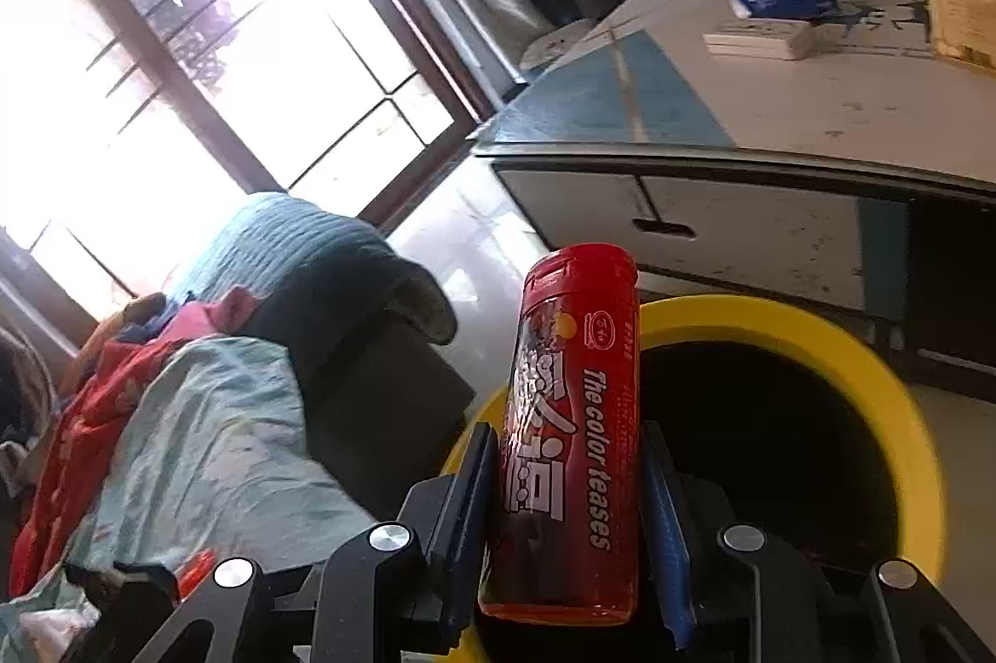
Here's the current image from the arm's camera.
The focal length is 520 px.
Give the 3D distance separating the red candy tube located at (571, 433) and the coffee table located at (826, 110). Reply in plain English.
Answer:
I'd say 21.1 inches.
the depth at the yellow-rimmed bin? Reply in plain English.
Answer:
Close to 8.0 inches.
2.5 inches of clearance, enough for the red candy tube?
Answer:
Yes.
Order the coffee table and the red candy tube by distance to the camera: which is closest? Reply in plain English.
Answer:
Should be the red candy tube.
